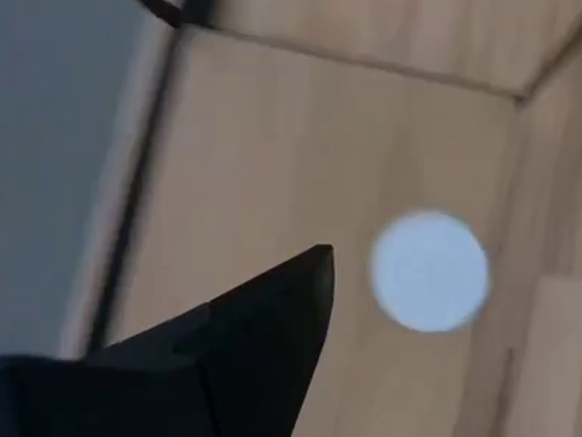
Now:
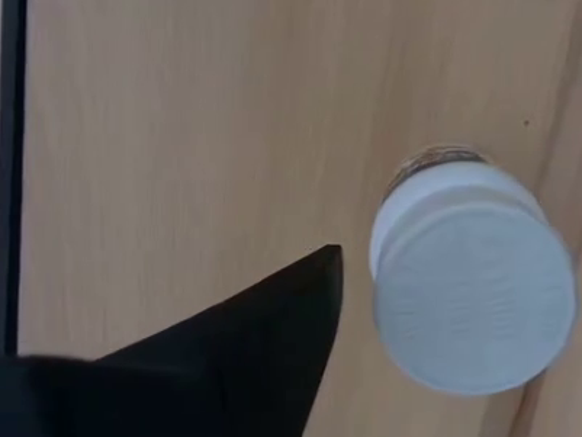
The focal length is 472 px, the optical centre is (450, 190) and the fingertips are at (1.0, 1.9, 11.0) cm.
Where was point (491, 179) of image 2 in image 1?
[458, 227]
